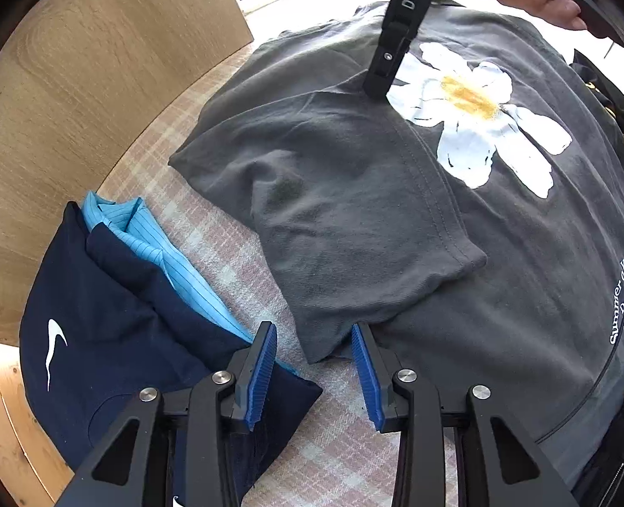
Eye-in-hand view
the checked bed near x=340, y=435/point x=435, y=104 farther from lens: point x=435, y=104
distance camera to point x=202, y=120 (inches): 7.8
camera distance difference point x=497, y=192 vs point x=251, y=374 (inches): 2.9
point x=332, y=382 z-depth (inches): 5.8
